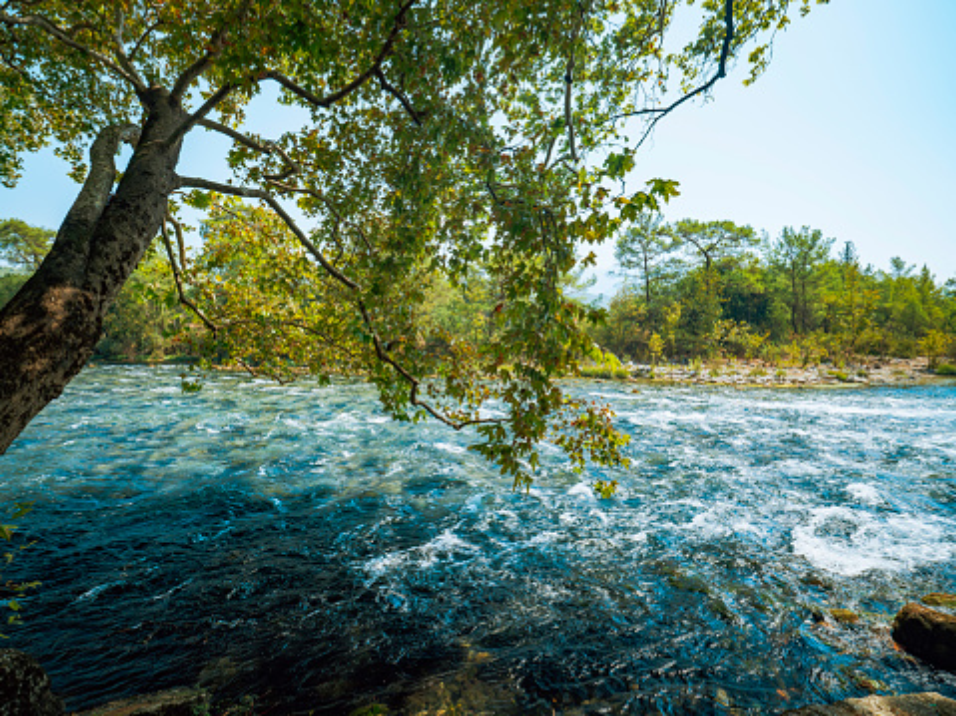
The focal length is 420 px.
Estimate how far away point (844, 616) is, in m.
4.402
